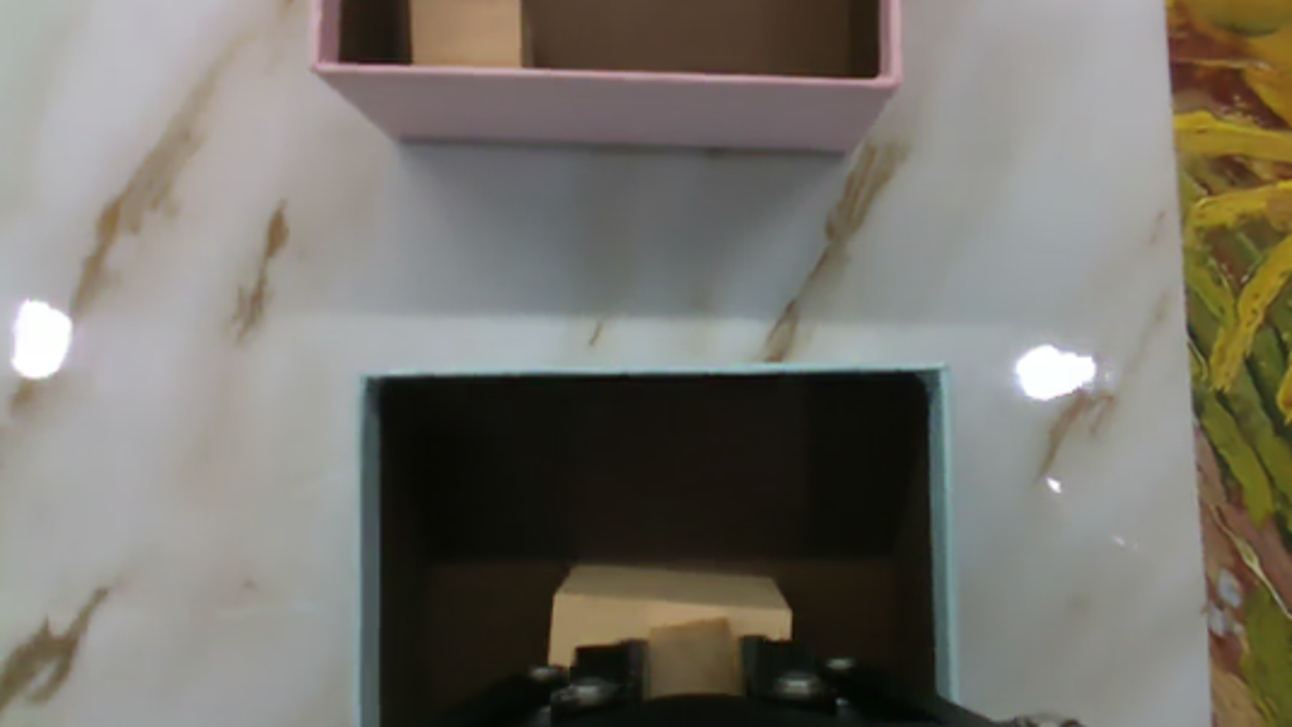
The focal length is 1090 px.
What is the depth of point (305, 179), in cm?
33.4
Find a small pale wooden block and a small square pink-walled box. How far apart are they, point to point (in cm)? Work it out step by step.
Small pale wooden block: pixel (467, 25), depth ≈ 30.7 cm
Small square pink-walled box: pixel (653, 105), depth ≈ 29.0 cm
Offset in the image plane ≈ 5.9 cm
Depth offset = 30.7 − 29.0 = 1.7 cm
Distance = √(offset in the image plane² + depth offset²) = √(5.9² + 1.7²) = 6.1 cm
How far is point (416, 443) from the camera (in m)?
0.324
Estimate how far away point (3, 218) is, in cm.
33.0
